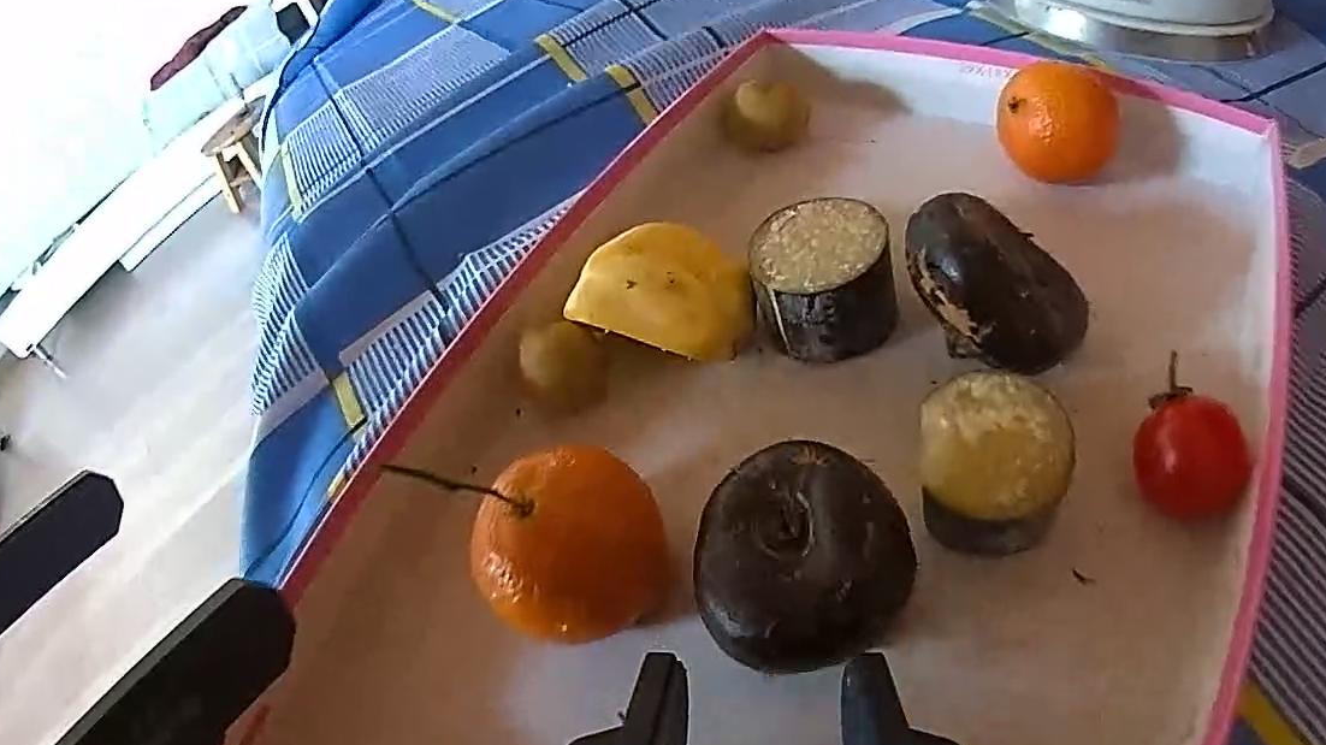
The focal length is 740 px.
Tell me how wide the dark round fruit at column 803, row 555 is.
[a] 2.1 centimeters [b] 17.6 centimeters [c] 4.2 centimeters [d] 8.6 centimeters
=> c
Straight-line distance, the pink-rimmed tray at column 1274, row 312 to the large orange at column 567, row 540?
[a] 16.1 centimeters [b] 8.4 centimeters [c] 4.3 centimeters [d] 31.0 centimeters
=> a
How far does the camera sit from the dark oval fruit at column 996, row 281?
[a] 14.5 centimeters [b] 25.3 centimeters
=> a
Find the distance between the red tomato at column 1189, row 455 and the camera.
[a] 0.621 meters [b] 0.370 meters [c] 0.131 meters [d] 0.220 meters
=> c
